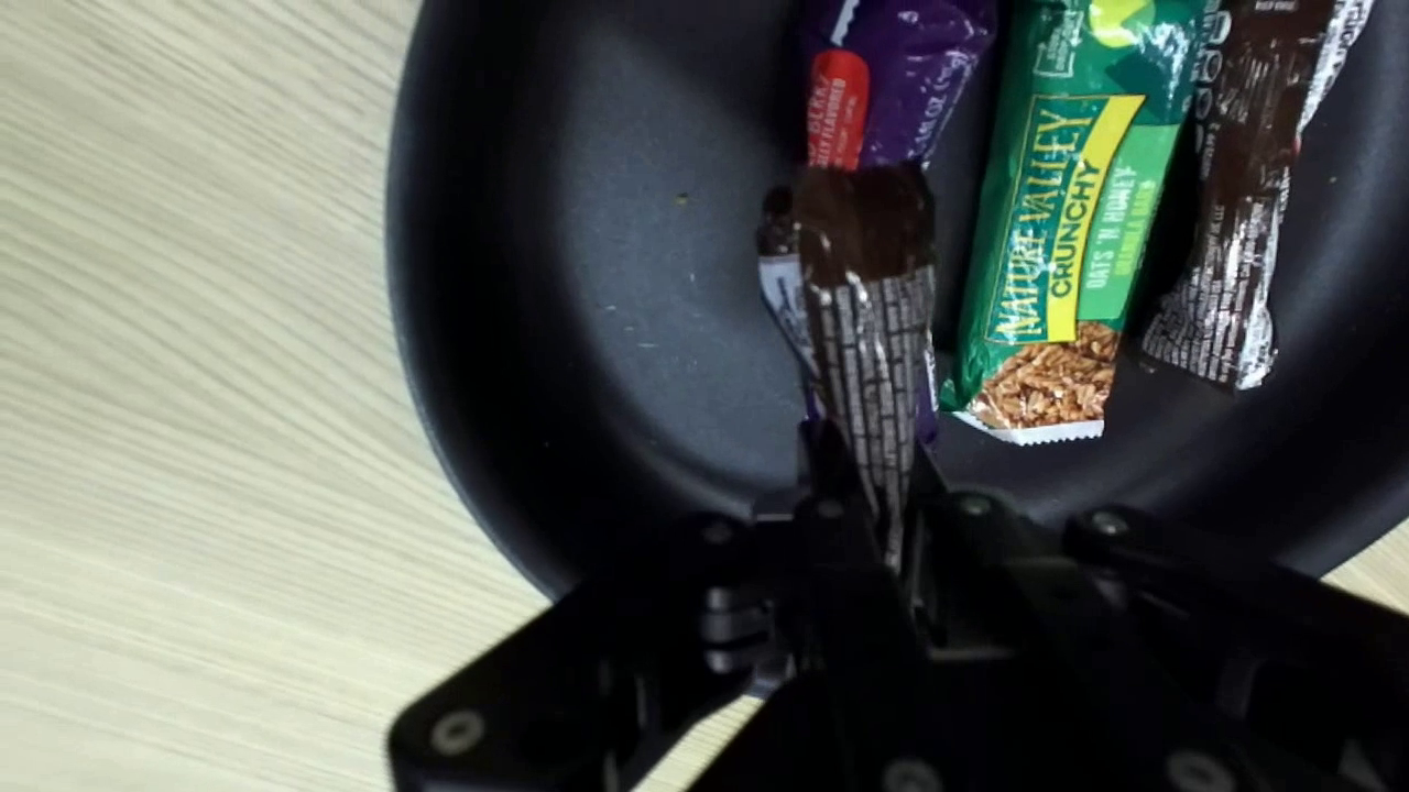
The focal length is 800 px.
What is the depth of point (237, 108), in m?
0.19
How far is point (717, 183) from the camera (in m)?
0.21
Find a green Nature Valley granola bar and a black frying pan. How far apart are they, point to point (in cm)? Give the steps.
Green Nature Valley granola bar: pixel (1098, 69), depth ≈ 18.1 cm
Black frying pan: pixel (599, 117), depth ≈ 20.0 cm
Offset across the image ≈ 11.5 cm
Depth offset = 20.0 - 18.1 = 1.9 cm
Total distance = √(offset across the image² + depth offset²) = √(11.5² + 1.9²) = 11.7 cm
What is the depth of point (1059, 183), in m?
0.20
